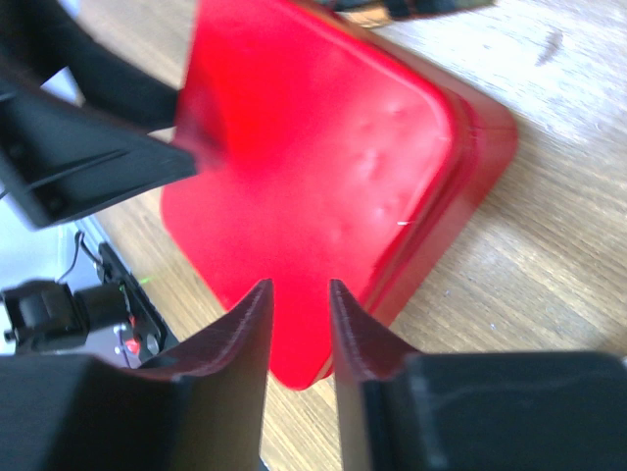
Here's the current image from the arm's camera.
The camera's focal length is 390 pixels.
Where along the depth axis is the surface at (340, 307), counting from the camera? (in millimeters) The depth is 112mm.
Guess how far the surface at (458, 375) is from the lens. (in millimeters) It's 33mm away.
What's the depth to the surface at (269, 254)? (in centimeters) Roughly 21.7cm.
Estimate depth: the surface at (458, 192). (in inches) Roughly 6.2in.
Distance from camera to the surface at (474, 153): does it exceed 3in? Yep
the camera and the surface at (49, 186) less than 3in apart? Nope
